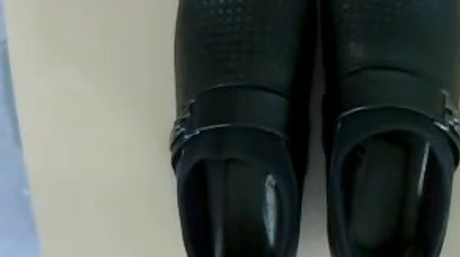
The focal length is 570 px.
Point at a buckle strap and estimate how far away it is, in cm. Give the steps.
Position in the image: (222, 107)
Opposite edges: (173, 125), (289, 107)
Apparent size = sqrt((289 - 173)^2 + (125 - 107)^2) = 117 px
Real size ≈ 6.6 cm
Distance = focal length * real size / apparent size = 570 * 6.6 / 117 = 32.2 cm
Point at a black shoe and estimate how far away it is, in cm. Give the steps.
Position in the image: (245, 28)
Opposite edges: (176, 88), (308, 93)
Apparent size = sqrt((308 - 176)^2 + (93 - 88)^2) = 132 px
Real size ≈ 7.7 cm
Distance = focal length * real size / apparent size = 570 * 7.7 / 132 = 33.2 cm
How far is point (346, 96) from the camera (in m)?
0.29
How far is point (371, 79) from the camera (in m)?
0.28
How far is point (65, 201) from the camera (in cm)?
43.4
